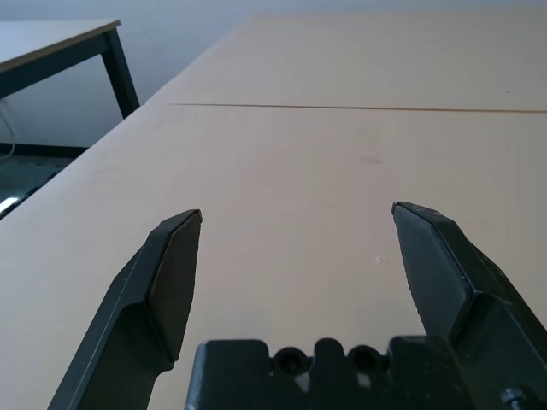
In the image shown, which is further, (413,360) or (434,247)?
(434,247)

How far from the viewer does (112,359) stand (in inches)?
2.67

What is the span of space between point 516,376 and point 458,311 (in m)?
0.016

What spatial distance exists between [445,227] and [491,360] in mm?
34

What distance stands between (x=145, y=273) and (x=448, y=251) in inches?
2.99

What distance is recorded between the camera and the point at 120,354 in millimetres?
71

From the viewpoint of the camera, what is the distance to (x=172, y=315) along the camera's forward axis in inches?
3.55

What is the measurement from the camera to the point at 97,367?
0.205ft

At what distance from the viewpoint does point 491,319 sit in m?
0.072

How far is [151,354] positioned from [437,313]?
0.074 metres

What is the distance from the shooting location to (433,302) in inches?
3.53

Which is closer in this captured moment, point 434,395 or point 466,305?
point 434,395

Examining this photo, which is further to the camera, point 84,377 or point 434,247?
point 434,247

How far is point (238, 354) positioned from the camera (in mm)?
63

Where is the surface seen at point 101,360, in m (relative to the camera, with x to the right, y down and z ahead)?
(-0.033, 0.029, 0.064)

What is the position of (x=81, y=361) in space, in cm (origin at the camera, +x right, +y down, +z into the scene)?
(-3.6, 2.9, 6.3)

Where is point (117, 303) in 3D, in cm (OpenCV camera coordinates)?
(-3.5, 2.2, 7.5)

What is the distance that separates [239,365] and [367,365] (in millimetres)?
24

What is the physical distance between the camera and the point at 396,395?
0.055m

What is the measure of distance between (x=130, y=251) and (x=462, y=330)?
209 mm

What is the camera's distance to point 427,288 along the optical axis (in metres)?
0.094
